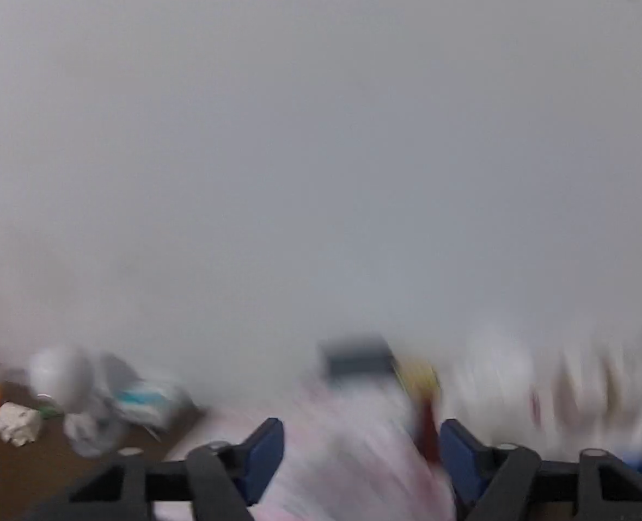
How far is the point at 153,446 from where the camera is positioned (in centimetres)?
35.2

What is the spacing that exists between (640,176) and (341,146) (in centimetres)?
18.6

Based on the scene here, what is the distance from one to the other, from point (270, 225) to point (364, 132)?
0.090 m

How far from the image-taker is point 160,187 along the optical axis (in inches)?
11.41

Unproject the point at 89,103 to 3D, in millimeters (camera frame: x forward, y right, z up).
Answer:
(274, -188, 134)

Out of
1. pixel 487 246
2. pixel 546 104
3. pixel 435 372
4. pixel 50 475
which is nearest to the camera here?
pixel 546 104

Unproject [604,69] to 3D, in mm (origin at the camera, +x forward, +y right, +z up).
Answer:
(172, 153, 119)

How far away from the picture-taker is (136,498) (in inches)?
2.34

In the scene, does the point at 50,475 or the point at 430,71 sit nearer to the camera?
the point at 430,71

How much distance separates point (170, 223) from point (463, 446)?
0.881 ft

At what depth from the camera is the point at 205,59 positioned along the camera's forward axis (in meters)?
0.239

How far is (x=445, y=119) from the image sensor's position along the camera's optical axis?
217 mm

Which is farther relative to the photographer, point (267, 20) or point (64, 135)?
point (64, 135)

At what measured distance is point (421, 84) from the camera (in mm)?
212

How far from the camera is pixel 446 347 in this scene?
0.904 ft

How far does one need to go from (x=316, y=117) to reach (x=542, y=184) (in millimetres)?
139

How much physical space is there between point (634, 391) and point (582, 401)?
0.039m

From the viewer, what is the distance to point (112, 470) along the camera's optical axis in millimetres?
70

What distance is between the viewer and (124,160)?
288mm

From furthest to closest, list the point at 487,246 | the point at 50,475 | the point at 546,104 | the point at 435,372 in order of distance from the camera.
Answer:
1. the point at 50,475
2. the point at 435,372
3. the point at 487,246
4. the point at 546,104

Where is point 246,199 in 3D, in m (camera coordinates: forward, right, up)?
(0.275, -0.051, 0.042)

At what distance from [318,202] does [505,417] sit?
17.8cm

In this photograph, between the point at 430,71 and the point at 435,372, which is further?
the point at 435,372
